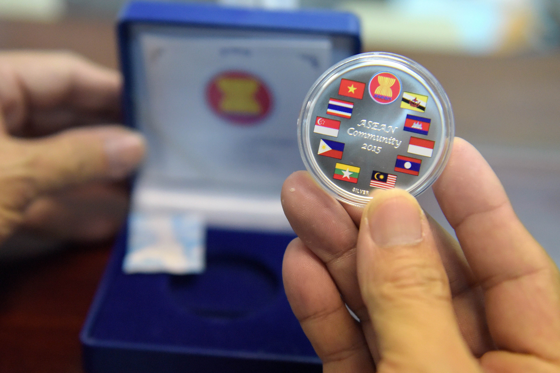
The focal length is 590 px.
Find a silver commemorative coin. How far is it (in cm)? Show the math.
Position in the image: (376, 127)
Opposite edges: (299, 150), (449, 103)
Size in the image = √((449 − 299)² + (150 − 103)²) = 157 px
Actual size ≈ 4.3 cm
Distance from the camera = focal length × actual size / size in the image = 590 × 4.3 / 157 = 16.2 cm
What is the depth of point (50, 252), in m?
0.22
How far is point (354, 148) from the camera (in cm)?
16.2
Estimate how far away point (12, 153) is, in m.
0.19
